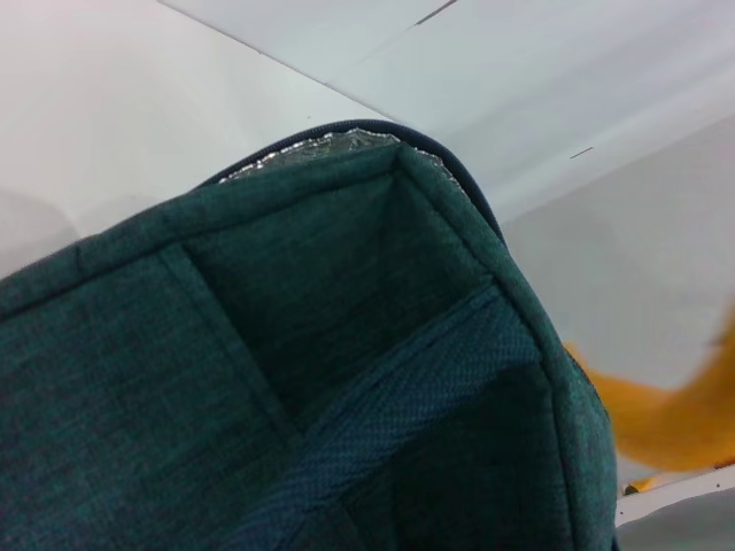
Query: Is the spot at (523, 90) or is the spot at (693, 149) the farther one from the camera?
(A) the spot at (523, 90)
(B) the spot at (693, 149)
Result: B
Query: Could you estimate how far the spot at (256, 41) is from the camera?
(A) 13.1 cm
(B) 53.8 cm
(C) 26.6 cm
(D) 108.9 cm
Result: B
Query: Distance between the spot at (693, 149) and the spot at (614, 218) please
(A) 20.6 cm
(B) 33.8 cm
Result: A
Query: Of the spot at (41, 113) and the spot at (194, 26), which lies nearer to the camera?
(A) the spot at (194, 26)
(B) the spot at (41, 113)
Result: B
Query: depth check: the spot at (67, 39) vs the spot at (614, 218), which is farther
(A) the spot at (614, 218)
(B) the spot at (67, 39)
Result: A
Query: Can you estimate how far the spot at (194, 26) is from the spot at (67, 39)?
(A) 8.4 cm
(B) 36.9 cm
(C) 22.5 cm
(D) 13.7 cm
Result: D
